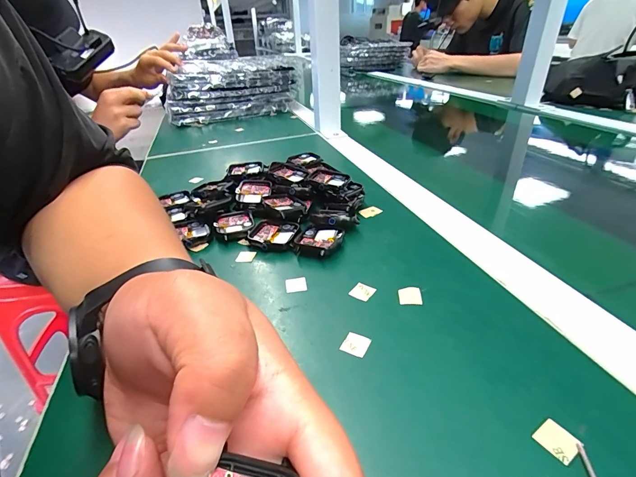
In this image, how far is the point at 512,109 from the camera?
28.95 inches

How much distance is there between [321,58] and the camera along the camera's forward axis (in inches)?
22.16

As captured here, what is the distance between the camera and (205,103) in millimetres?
732

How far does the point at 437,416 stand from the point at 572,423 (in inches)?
2.42

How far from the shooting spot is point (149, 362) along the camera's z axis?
0.383 ft

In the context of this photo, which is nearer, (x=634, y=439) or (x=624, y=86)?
(x=634, y=439)

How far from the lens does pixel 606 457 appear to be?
14.9 centimetres

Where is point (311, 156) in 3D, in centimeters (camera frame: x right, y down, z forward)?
(-0.9, -11.8, 48.8)

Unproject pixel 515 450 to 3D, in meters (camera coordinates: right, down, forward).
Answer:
(0.091, 0.097, 0.156)

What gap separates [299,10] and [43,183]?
2.39 meters

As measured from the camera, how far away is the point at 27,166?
0.22m

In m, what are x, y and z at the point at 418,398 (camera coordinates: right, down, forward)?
(0.054, 0.085, 0.181)

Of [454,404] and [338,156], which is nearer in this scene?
[454,404]

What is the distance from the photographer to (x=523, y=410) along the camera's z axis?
169mm

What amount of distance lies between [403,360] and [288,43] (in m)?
2.82

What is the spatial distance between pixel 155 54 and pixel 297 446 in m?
0.89

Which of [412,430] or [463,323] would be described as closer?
[412,430]

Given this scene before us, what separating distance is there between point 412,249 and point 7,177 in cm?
29.5

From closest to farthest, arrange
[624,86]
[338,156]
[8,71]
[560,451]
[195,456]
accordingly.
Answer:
1. [195,456]
2. [560,451]
3. [8,71]
4. [338,156]
5. [624,86]

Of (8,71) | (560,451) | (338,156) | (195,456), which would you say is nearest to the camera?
(195,456)

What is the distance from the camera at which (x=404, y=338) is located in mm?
213

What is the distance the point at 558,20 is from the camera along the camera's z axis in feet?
2.38

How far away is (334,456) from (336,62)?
1.863 feet
